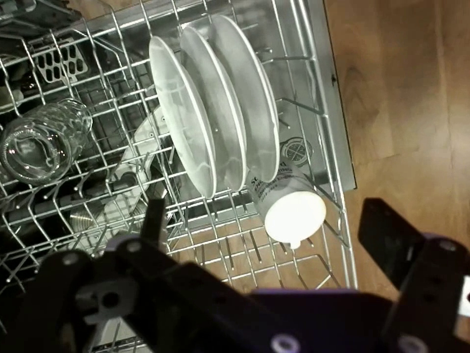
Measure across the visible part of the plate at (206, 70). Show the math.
Actual size ≈ 17.4 cm
Edges: (192, 27), (243, 186)
Size in the image = √((243 − 192)² + (186 − 27)²) = 167 px
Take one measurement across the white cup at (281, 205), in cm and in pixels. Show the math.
Actual size ≈ 7.3 cm
Edges: (260, 215), (313, 191)
Size in the image = √((313 − 260)² + (215 − 191)²) = 58 px
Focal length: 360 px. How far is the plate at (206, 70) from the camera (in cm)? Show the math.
Depth = focal length × actual size / size in the image = 360 × 17.4 / 167 = 37.5 cm
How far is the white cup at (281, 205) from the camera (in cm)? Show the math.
Depth = focal length × actual size / size in the image = 360 × 7.3 / 58 = 45.3 cm
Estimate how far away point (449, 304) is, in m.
0.083
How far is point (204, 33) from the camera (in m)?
0.401
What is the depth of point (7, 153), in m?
0.379
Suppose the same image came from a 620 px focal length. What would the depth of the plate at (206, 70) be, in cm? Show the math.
Depth = focal length × actual size / size in the image = 620 × 17.4 / 167 = 64.6 cm
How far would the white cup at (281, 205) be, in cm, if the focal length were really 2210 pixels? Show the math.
Depth = focal length × actual size / size in the image = 2210 × 7.3 / 58 = 278.2 cm
